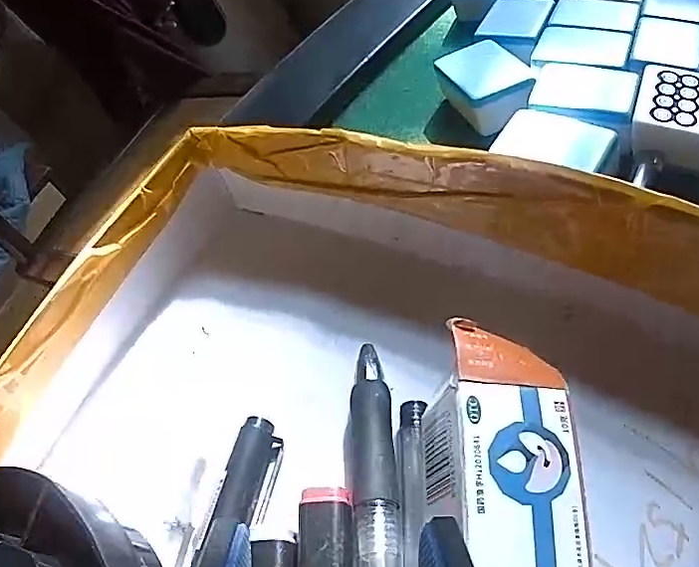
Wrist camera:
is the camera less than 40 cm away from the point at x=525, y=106 Yes
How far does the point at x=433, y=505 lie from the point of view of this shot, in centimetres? Roughly 13.2 cm
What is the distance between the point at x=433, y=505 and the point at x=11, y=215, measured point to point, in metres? Roughly 1.438 m
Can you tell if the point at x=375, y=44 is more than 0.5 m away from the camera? No
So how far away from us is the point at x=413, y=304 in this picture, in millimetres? Roughly 193 mm
